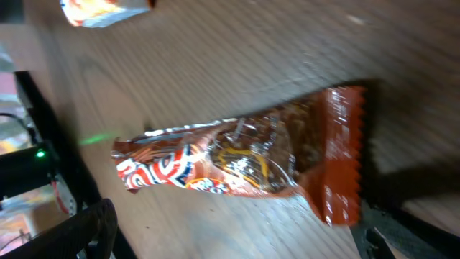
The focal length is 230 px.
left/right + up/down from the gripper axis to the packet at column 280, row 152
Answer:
Right: 0.8 in and up: 1.0 in
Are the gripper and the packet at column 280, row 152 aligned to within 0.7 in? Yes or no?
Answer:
No
